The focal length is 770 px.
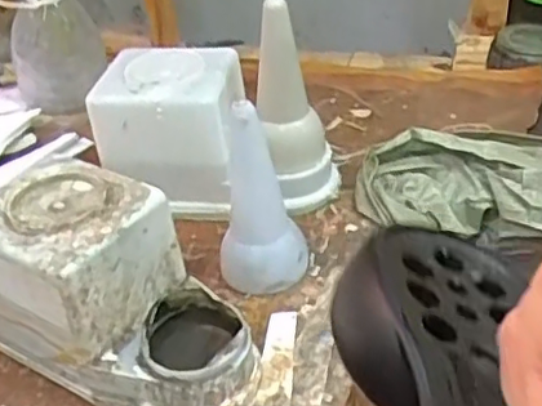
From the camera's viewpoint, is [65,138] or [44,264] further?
[65,138]

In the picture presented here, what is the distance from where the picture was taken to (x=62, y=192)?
525mm

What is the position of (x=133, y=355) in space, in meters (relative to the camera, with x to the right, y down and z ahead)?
(-0.090, 0.100, 0.504)

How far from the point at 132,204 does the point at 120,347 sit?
96mm

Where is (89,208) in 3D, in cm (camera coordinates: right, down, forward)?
(-11.7, 0.3, 50.1)

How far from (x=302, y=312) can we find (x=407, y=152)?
203 mm

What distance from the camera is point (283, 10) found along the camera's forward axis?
23.27 inches

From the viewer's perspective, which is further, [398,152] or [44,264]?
[398,152]

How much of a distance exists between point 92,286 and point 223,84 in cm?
22.7

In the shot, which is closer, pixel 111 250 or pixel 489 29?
pixel 111 250

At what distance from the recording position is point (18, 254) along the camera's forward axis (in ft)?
1.57

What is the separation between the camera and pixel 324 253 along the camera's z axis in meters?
0.62

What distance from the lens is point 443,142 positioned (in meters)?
0.69

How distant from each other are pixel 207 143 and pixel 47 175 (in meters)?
0.14

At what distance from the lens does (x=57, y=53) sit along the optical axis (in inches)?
32.29

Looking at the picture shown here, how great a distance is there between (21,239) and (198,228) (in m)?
0.20

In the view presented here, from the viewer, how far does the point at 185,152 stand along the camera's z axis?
25.16 inches

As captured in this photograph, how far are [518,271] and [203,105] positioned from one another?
12.40 inches

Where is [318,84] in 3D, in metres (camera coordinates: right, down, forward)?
(0.053, -0.134, 0.869)

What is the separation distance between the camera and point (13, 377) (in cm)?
54.7

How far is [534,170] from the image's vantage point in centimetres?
65.3

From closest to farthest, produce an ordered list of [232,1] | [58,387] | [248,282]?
[58,387], [248,282], [232,1]

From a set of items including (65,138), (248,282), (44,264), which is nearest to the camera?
(44,264)
